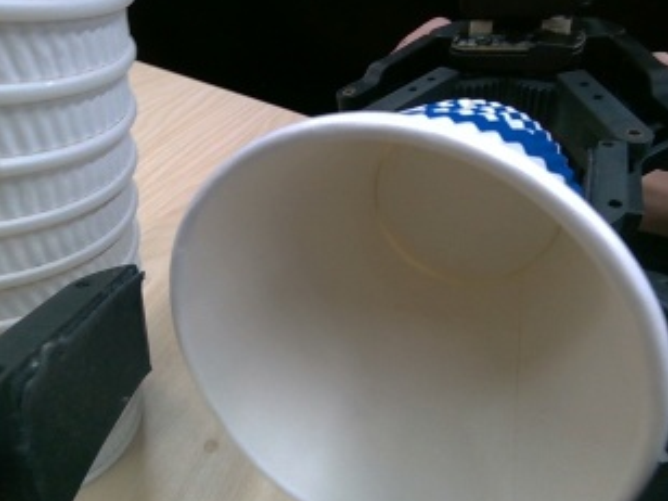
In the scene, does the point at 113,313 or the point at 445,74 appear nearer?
the point at 113,313

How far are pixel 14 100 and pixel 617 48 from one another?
184mm

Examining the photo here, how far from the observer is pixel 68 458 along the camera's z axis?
2.61 inches

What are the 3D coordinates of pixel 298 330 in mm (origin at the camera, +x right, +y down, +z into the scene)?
(-8, 17, 101)

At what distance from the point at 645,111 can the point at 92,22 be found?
0.158 metres

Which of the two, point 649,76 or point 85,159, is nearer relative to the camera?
point 85,159

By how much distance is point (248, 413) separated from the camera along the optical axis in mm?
93

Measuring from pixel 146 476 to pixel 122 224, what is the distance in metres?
0.111

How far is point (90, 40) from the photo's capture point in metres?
0.099

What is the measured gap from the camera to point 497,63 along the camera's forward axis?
177 millimetres

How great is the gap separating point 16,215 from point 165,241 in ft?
0.664

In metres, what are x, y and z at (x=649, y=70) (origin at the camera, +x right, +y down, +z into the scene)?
(0.101, -0.058, 0.153)

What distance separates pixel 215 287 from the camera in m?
0.087

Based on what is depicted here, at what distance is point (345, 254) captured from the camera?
0.355ft

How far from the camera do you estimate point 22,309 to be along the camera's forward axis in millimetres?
116

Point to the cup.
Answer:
(424, 317)

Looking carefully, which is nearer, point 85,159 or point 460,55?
point 85,159

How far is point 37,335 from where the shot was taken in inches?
2.57
